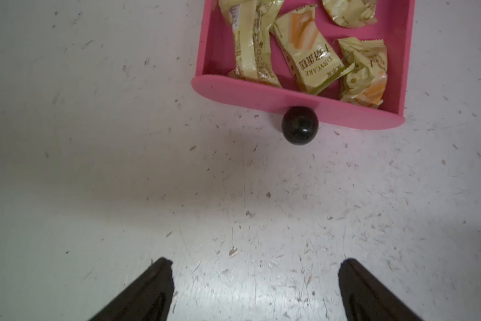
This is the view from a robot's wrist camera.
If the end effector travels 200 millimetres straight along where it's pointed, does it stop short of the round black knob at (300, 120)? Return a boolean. False
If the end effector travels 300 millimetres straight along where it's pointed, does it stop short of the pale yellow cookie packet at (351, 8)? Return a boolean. False
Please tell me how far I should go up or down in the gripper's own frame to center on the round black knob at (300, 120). Up by 47 millimetres.
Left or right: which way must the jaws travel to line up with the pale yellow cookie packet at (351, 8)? Right.
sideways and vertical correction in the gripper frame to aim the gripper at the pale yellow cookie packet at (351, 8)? Right by 82 millimetres, up by 125 millimetres.
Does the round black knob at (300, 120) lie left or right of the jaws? Right.
